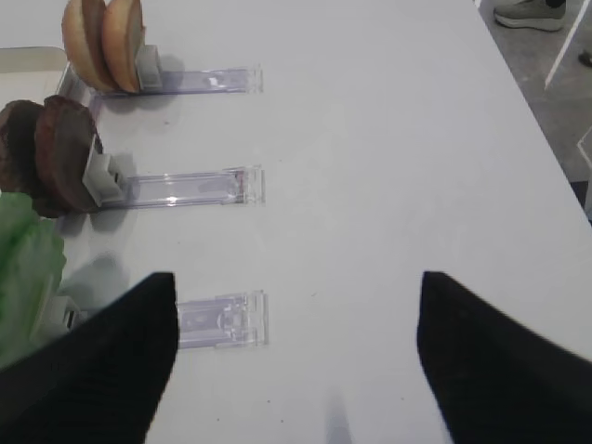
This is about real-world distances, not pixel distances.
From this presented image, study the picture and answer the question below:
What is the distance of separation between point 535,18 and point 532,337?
91.70 inches

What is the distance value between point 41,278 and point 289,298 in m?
0.165

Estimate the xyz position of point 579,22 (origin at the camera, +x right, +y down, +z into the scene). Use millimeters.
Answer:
(1183, -832, 1872)

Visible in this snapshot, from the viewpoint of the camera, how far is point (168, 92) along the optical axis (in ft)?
1.573

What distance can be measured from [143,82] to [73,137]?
137mm

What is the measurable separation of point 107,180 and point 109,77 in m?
0.127

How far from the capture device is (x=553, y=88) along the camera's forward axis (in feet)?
5.739

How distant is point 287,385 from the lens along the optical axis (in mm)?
307

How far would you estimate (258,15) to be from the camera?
568 mm

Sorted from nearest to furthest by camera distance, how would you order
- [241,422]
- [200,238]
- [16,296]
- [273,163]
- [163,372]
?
1. [163,372]
2. [16,296]
3. [241,422]
4. [200,238]
5. [273,163]

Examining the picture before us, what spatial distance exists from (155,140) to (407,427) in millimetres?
328

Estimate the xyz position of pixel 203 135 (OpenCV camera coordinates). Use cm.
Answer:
(-9.1, -8.5, 44.4)

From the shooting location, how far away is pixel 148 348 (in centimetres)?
10.2

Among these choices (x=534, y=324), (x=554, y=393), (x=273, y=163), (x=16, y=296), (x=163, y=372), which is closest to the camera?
(x=554, y=393)

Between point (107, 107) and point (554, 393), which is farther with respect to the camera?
point (107, 107)

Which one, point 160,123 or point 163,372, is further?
point 160,123

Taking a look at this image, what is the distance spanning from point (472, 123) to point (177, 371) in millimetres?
352

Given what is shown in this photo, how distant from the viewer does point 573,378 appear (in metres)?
0.070

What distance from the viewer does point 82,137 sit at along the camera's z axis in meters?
0.363

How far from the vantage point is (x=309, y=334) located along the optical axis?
32.7 centimetres

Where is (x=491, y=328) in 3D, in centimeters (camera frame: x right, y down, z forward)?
(3.8, 2.0, 8.9)

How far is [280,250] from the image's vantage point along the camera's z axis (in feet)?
1.205

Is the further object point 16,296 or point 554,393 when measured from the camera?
point 16,296
